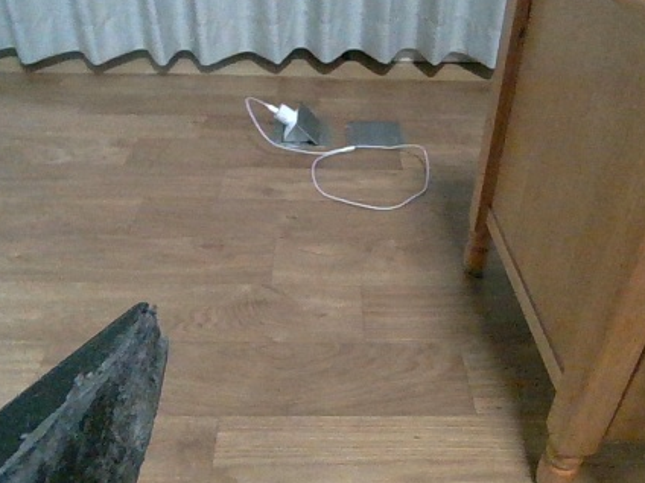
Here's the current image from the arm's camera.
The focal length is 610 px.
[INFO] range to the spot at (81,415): 8 centimetres
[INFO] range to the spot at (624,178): 44 centimetres
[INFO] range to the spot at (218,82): 154 centimetres
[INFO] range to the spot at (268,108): 137 centimetres
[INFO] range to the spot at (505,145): 78 centimetres
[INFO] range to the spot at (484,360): 81 centimetres
